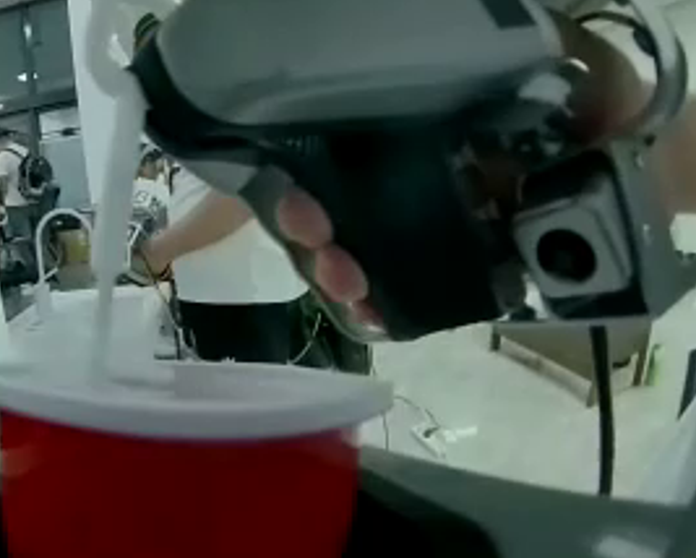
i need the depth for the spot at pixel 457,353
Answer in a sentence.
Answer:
Its depth is about 2684 mm.
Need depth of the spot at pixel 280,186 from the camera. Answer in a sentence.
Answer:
Its depth is about 94 mm.
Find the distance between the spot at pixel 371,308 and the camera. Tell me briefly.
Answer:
Roughly 114 mm.
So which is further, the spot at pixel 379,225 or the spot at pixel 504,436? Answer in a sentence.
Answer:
The spot at pixel 504,436 lies farther out.
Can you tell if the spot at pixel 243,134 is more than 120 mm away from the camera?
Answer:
no
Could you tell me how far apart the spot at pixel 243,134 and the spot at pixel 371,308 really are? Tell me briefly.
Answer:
63 mm or so.
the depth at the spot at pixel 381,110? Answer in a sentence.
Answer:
Its depth is about 77 mm.
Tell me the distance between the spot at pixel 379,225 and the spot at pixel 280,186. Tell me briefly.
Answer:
About 26 mm.
